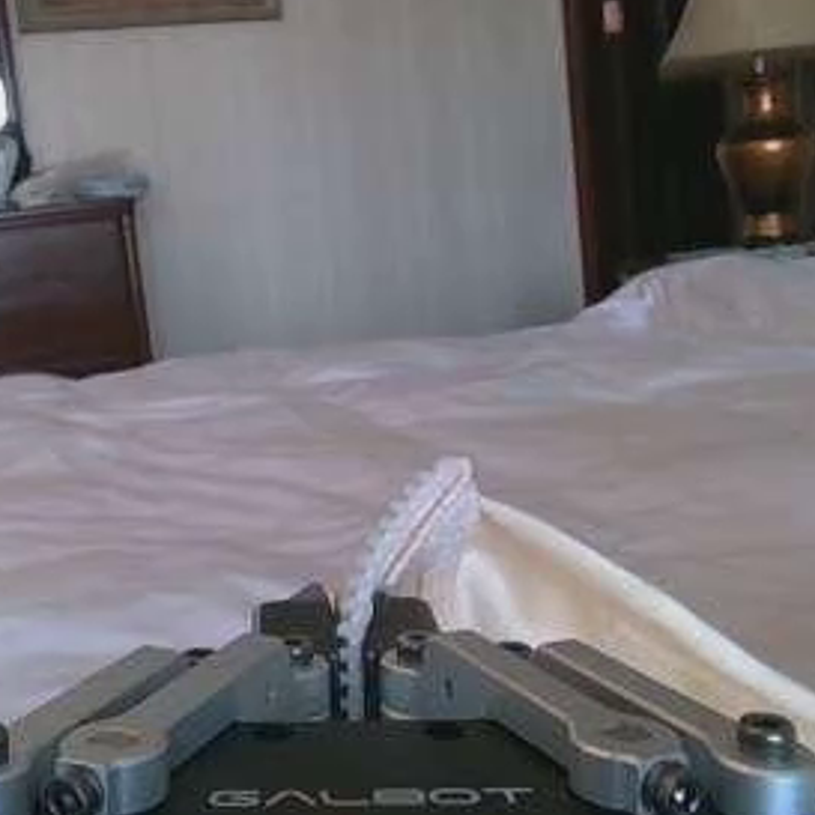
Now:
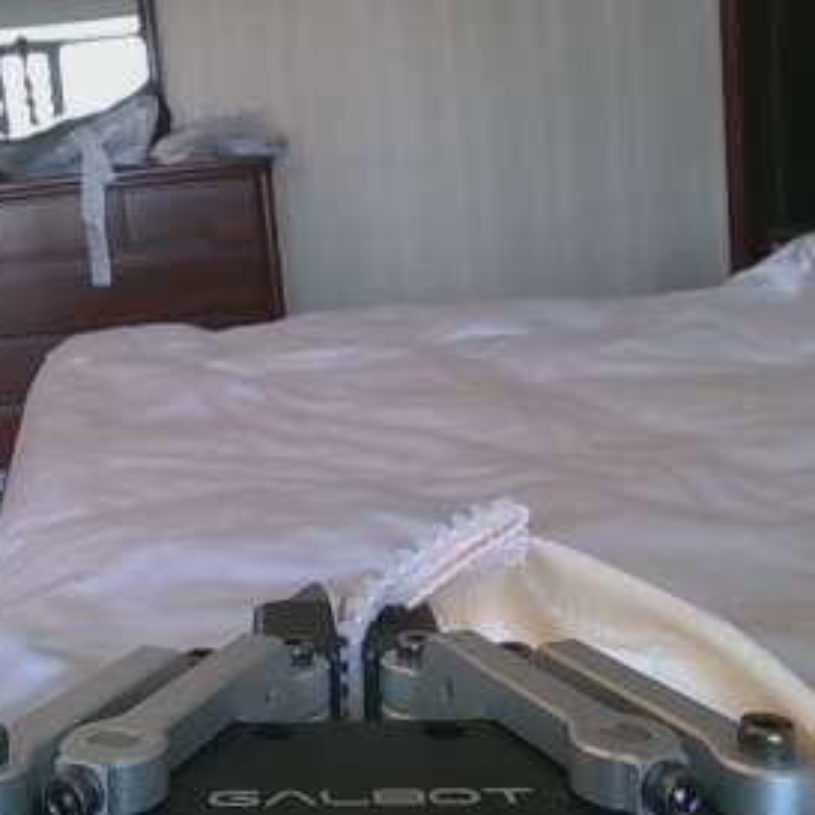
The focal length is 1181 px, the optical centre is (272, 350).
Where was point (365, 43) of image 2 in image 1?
[225, 84]
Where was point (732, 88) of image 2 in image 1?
[580, 126]
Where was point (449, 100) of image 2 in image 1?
[309, 139]
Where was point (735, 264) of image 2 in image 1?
[588, 298]
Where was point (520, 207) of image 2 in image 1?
[382, 244]
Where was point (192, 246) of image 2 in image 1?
[55, 289]
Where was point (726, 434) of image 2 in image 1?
[572, 477]
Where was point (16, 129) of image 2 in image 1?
out of view
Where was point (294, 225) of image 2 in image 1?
[158, 266]
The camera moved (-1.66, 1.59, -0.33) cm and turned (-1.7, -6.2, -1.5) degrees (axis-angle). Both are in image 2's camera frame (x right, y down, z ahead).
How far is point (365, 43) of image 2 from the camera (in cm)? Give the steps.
Match in image 1: (225, 84)
Lens distortion: small
Without the rotation = (225, 84) rotated by (1.7, 6.2, 1.5) degrees = (361, 47)
Shift in x = 361 - 365 = -4 px, too small to triangulate
Depth ~ 364.6 cm
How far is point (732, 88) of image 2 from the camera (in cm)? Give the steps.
Match in image 1: (580, 126)
Lens distortion: small
Without the rotation = (580, 126) rotated by (1.7, 6.2, 1.5) degrees = (730, 91)
Shift in y = 91 - 88 = 3 px, too small to triangulate
Depth ~ 376.0 cm
